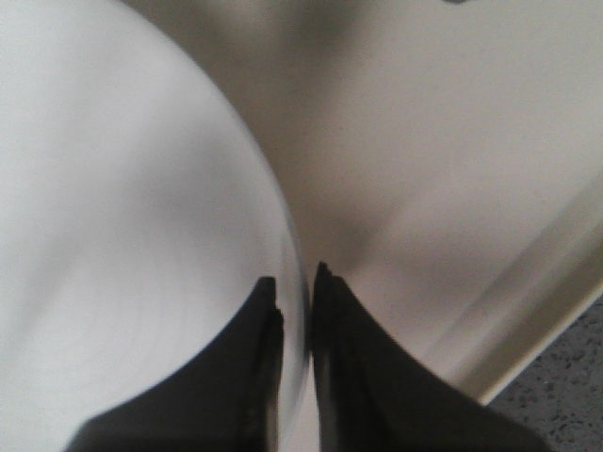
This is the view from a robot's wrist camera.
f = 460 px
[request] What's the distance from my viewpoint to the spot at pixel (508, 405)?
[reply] Approx. 15.3 centimeters
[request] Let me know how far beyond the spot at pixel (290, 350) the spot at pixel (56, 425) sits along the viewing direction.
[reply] Approx. 2.5 centimeters
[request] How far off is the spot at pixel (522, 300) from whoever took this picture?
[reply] Approx. 14.5 centimeters
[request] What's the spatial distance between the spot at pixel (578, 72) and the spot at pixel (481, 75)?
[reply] Approx. 2.7 centimeters
